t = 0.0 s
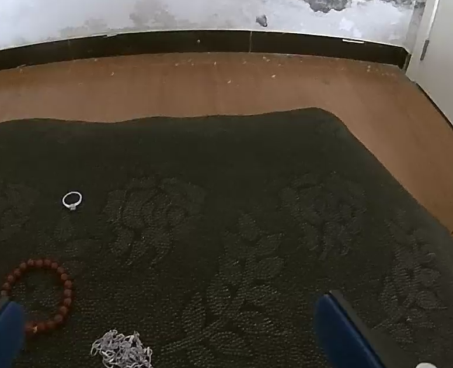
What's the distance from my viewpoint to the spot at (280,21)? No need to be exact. 5 feet
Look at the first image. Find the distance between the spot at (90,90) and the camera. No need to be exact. 4 feet
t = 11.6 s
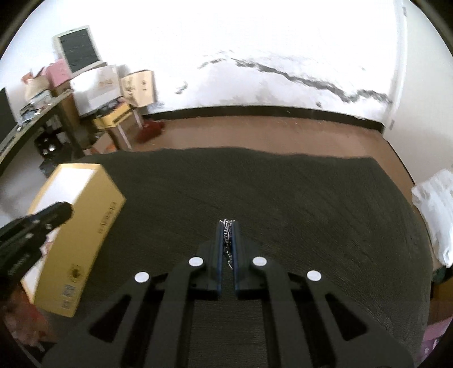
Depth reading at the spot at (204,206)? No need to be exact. 1 foot
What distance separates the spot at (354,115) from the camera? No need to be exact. 4 feet
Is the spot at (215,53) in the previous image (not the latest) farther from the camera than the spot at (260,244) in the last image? yes
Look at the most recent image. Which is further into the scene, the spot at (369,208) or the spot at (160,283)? the spot at (369,208)
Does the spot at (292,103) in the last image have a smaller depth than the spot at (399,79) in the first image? yes
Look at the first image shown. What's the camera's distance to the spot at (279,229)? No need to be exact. 1 foot
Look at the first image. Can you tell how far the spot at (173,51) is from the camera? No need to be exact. 5 feet
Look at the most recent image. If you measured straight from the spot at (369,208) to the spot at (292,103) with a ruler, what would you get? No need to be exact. 4 feet
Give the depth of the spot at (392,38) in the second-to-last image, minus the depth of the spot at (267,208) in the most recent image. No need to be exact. 4 feet
